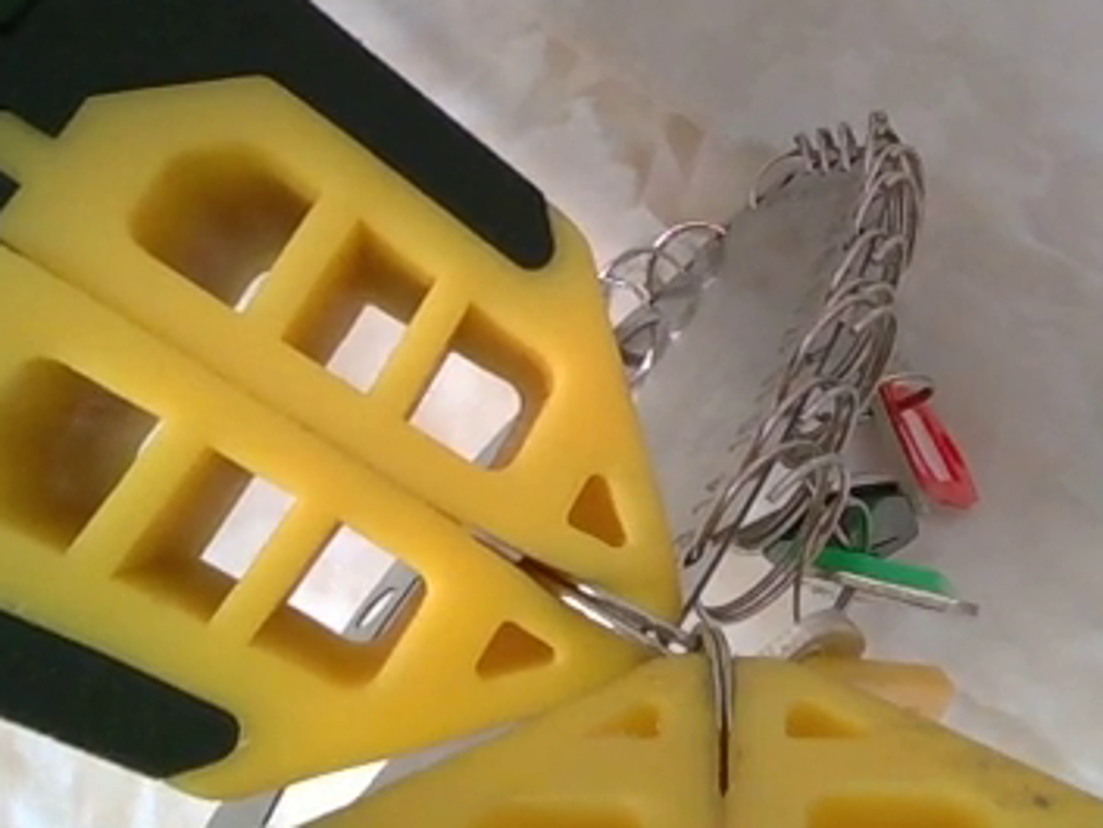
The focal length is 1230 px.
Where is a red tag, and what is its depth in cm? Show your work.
Location: (926, 435)
Edge pixels: (898, 377), (957, 508)
Span in pixels = sqrt((957 - 898)^2 + (508 - 377)^2) = 144 px
Physical span ≈ 2.6 cm
Depth = focal length * physical span / span in pixels = 1230 * 2.6 / 144 = 22.2 cm
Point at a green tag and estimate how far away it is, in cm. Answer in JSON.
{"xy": [885, 576], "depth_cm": 21.0}
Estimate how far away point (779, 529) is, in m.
0.159
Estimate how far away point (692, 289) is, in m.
0.238
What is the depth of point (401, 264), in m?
0.099
